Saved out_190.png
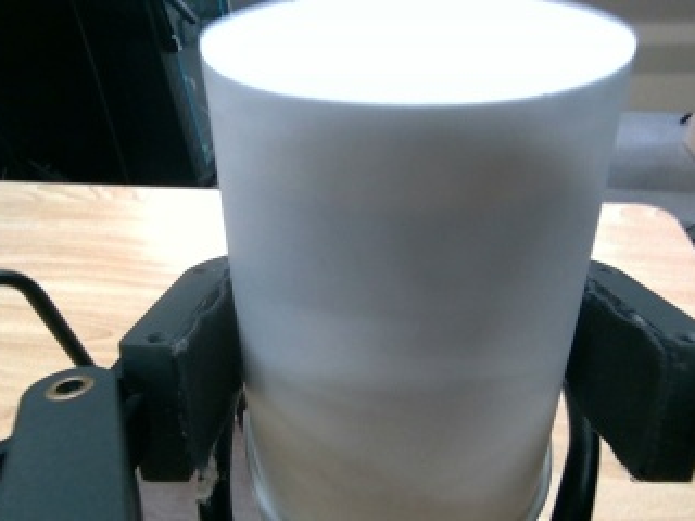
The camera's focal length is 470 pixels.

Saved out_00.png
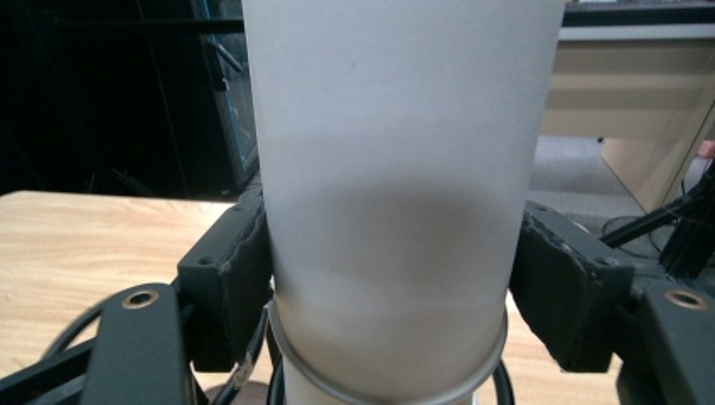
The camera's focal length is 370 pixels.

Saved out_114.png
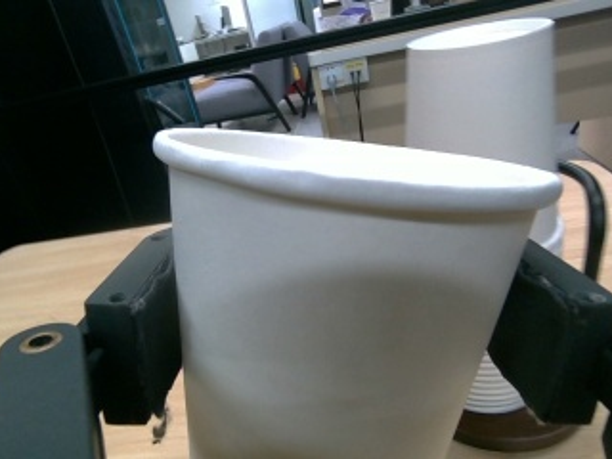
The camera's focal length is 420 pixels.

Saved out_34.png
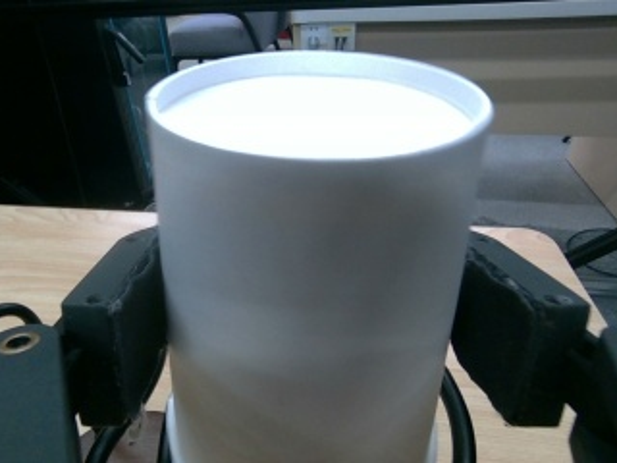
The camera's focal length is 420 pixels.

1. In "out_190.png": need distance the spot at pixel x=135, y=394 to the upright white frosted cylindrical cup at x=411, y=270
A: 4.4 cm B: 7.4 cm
A
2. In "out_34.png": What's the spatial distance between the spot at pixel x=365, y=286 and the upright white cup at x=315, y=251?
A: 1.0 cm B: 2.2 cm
A
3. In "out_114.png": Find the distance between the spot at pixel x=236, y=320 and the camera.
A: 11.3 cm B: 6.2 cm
B
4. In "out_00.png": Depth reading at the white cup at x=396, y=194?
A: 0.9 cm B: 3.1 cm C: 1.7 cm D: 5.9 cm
D
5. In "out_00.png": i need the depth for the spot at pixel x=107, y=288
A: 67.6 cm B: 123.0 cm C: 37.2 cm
C
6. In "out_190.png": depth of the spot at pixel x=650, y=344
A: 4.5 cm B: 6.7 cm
B
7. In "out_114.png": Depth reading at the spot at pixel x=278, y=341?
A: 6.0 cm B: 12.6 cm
A
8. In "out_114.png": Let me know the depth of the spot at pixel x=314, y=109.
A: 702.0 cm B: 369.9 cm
B
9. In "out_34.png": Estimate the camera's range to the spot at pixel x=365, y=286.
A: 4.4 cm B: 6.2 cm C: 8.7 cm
B
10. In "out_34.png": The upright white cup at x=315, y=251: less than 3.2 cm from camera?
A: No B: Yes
A
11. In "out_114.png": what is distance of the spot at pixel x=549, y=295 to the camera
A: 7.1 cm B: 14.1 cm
A
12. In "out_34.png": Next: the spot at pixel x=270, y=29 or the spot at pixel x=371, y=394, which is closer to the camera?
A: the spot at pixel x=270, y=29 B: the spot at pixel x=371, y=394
B
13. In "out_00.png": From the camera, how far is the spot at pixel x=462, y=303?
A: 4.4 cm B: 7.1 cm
B
